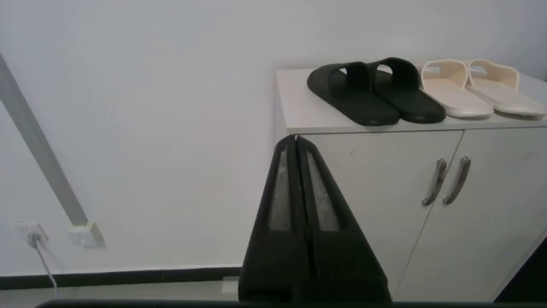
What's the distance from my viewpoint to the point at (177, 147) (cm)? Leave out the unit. 62.3
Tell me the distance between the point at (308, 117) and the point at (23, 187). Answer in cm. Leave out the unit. 71.5
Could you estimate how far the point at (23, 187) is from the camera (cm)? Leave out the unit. 65.7
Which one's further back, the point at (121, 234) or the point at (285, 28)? point at (121, 234)
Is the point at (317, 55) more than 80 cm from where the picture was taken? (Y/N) N
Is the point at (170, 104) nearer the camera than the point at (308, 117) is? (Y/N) N
